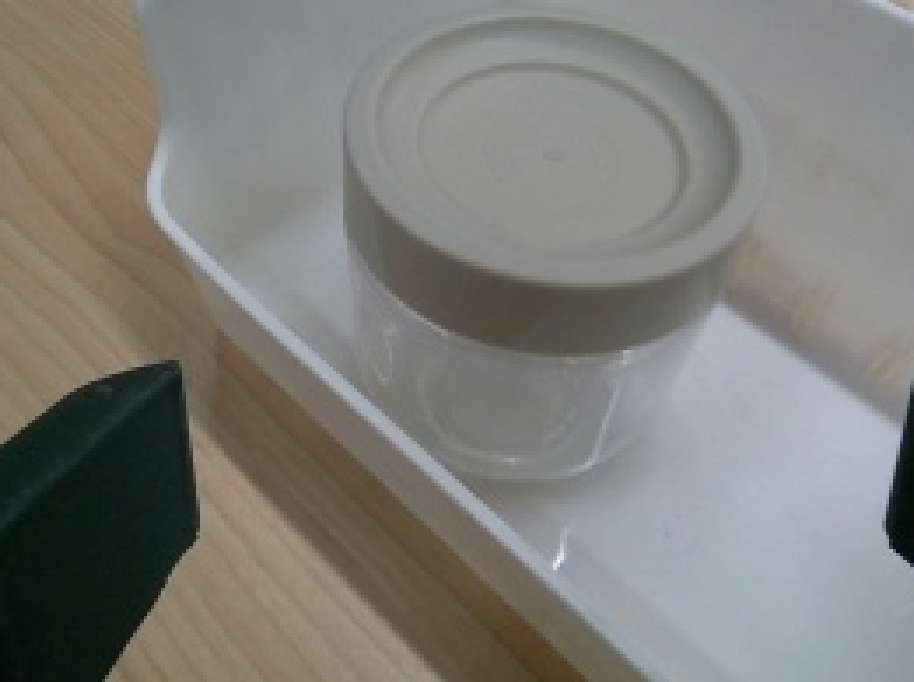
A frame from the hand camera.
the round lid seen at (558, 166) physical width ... 7.3 centimetres
